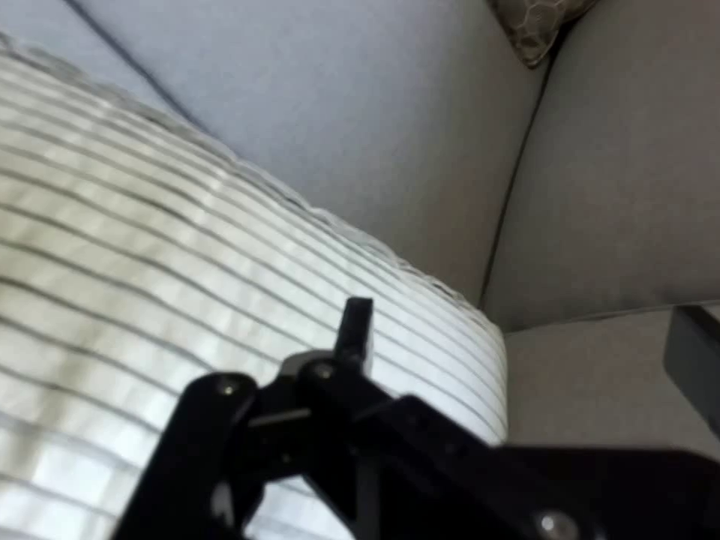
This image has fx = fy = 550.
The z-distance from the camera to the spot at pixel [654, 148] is 48.7 cm.
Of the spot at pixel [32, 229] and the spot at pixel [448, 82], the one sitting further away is the spot at pixel [448, 82].
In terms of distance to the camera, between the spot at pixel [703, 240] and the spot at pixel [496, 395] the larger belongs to the spot at pixel [703, 240].
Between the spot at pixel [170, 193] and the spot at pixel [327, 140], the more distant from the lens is the spot at pixel [327, 140].
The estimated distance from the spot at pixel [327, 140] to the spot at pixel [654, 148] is 30.4 cm.
